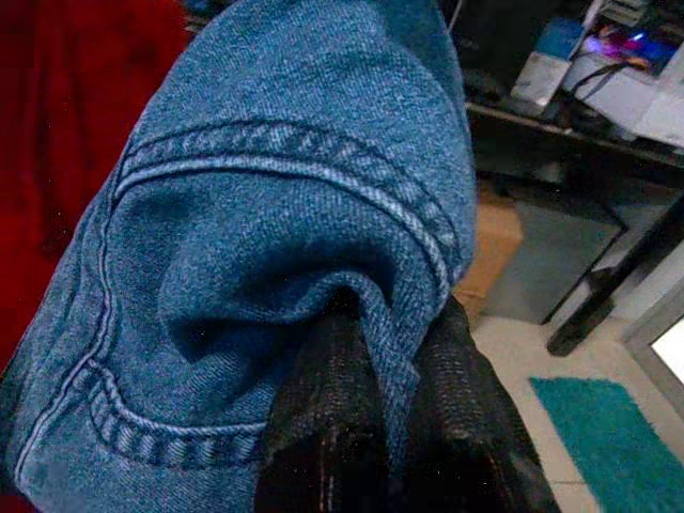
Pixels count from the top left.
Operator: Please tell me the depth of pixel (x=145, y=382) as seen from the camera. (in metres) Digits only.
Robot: 0.101
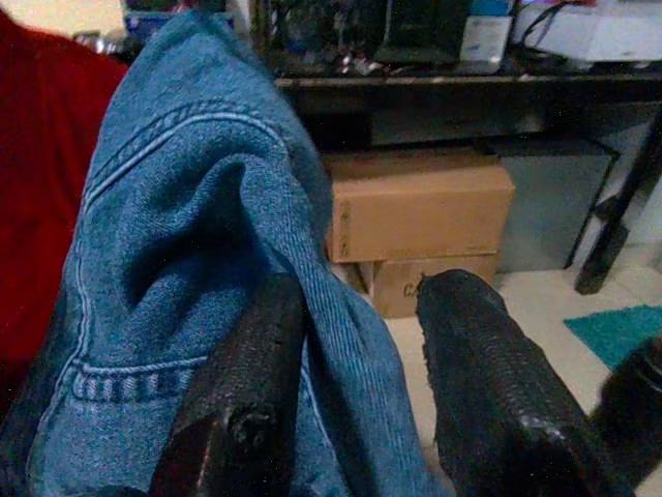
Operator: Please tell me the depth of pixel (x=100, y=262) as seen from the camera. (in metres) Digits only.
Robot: 0.116
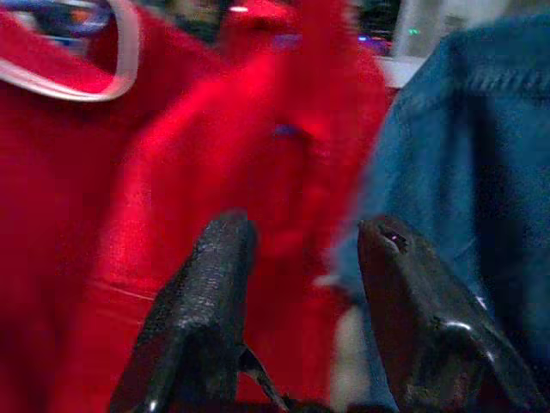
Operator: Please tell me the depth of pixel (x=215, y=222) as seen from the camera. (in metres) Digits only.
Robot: 0.087
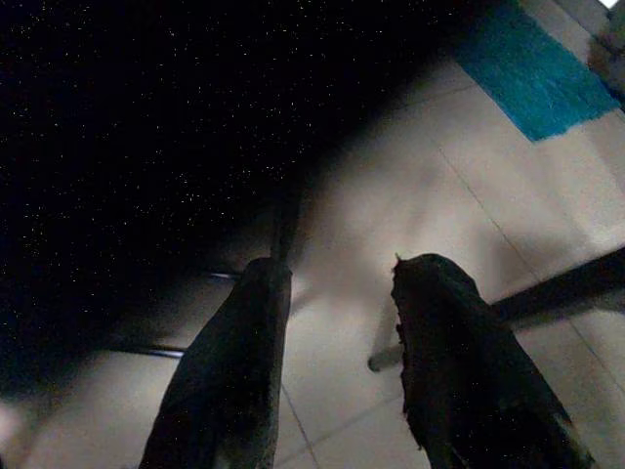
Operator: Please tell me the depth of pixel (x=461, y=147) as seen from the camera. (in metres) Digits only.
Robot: 0.909
